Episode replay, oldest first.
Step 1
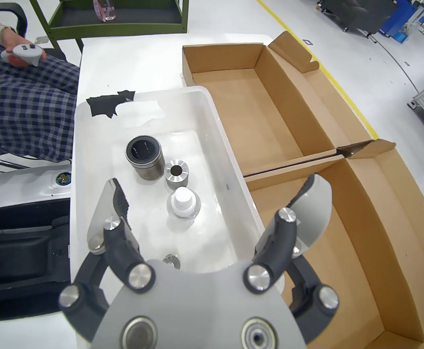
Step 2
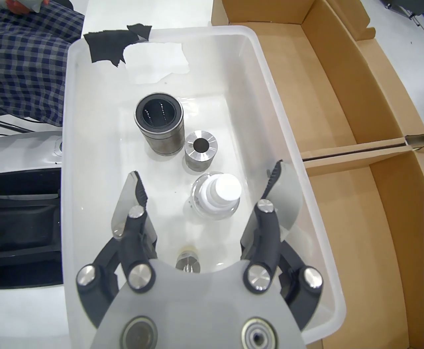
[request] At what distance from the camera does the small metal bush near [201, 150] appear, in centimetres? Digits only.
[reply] 18.2
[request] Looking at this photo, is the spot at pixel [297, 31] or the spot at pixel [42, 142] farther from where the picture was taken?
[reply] spot at pixel [42, 142]
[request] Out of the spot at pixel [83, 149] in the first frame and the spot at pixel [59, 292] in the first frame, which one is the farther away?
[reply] spot at pixel [59, 292] in the first frame
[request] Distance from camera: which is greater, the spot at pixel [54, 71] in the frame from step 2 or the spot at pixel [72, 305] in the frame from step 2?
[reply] spot at pixel [54, 71] in the frame from step 2
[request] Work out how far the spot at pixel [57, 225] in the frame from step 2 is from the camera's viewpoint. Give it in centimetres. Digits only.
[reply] 45.9
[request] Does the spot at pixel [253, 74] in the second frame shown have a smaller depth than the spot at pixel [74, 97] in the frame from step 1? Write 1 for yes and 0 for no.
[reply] 1
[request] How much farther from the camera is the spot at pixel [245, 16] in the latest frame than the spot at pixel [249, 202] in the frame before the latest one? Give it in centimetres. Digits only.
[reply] 10.3
